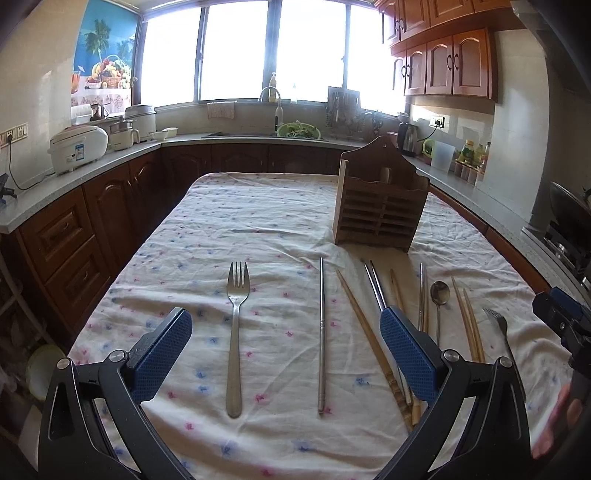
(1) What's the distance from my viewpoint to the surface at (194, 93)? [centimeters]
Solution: 164.7 cm
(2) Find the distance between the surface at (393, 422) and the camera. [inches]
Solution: 5.3 in
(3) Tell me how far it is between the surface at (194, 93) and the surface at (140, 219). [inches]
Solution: 52.7 in
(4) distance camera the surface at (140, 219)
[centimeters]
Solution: 113.5 cm
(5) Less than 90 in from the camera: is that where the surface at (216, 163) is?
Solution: Yes
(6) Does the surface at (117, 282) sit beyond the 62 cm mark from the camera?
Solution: No
